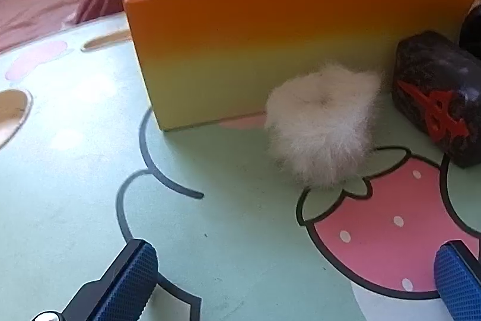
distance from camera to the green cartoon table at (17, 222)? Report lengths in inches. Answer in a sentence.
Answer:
The distance from the camera to the green cartoon table at (17, 222) is 5.1 in.
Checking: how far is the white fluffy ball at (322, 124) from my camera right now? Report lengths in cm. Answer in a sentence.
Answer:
From the viewpoint of this photo, the white fluffy ball at (322, 124) is 13.3 cm away.
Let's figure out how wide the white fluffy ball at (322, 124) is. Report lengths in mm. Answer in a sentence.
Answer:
For the white fluffy ball at (322, 124), the width is 42 mm.
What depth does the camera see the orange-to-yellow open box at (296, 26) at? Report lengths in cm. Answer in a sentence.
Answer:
The camera is separated from the orange-to-yellow open box at (296, 26) by 14.6 cm.
